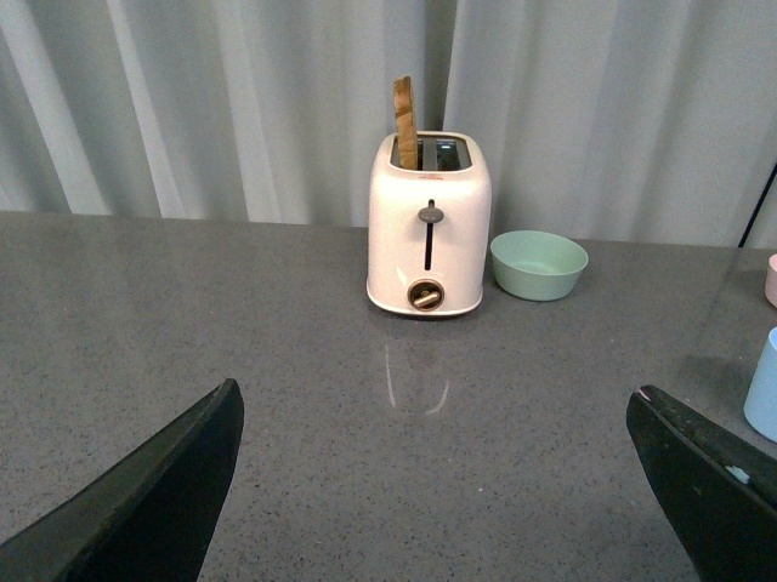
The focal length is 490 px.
**Is the cream toaster skinnier than 30 centimeters?**
Yes

**Someone wants to drag the blue cup to the cream toaster. Do they drag it right or left in the picture?**
Left

**Using the cream toaster as the origin, is the blue cup up or down along the image's vertical axis?**
Down

